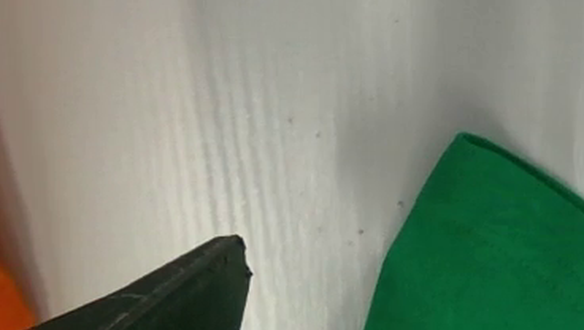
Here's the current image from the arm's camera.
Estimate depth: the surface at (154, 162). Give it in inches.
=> 7.8 inches.
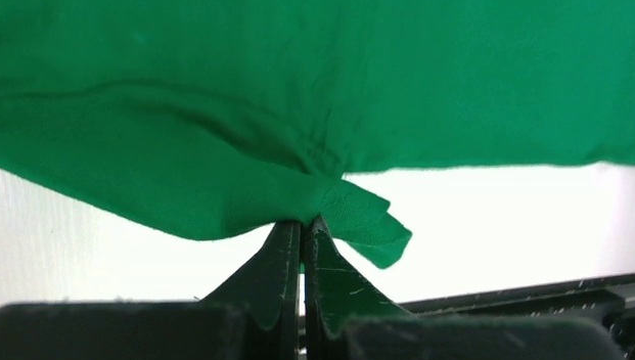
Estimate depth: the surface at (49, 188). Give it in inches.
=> 8.2 inches.
